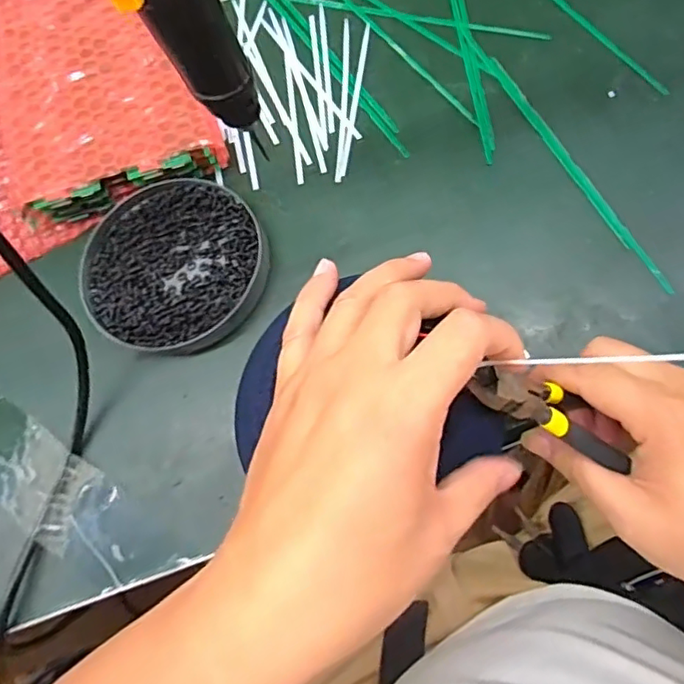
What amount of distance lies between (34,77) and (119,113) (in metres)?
0.070

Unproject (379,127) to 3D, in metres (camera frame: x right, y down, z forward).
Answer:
(0.027, -0.156, 0.404)

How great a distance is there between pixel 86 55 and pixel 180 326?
21.3 centimetres

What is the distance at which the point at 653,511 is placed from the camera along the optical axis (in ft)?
0.848

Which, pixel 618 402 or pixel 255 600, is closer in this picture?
pixel 255 600

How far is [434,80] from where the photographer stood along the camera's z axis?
0.404 m

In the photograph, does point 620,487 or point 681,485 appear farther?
point 620,487

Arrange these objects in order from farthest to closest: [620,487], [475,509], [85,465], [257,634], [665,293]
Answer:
[85,465] → [665,293] → [620,487] → [475,509] → [257,634]

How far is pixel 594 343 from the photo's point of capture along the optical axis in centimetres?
29.6

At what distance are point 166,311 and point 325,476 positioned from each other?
212mm

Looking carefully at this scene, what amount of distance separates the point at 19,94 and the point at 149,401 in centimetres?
22.8

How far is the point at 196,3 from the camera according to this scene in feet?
0.793

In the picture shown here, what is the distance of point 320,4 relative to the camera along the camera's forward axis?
1.431 ft

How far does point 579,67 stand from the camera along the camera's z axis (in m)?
0.386

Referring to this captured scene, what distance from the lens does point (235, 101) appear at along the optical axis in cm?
30.6

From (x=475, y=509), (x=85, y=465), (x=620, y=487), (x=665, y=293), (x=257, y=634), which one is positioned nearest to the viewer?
(x=257, y=634)

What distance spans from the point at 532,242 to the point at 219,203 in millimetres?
211

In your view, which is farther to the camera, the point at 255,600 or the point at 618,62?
the point at 618,62

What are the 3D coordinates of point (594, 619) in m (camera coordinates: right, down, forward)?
(0.167, 0.177, 0.397)

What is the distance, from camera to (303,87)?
424mm

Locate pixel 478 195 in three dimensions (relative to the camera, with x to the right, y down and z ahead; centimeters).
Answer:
(9.3, -10.0, 37.9)

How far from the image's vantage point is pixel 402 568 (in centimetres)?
21.4

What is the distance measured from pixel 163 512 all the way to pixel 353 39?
0.346 meters
